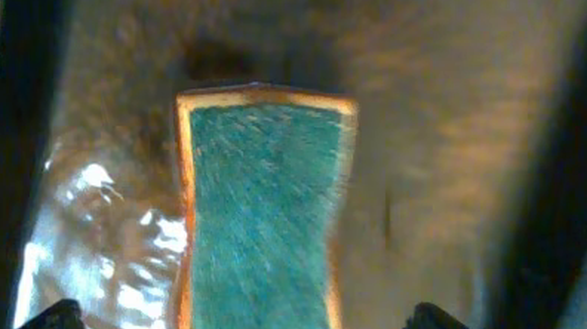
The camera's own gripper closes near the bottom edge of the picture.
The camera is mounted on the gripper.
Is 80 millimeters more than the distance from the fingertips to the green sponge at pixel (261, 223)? yes
